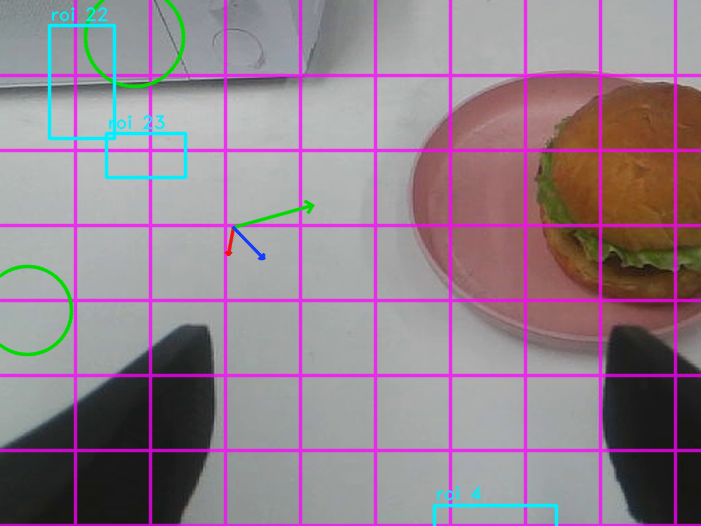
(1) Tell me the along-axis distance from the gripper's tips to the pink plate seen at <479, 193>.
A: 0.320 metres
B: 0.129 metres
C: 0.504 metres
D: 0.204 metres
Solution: A
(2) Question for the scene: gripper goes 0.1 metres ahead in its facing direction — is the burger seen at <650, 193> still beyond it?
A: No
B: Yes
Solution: B
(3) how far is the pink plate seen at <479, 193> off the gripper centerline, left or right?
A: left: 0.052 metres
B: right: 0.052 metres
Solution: B
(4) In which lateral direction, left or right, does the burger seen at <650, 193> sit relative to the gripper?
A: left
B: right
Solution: B
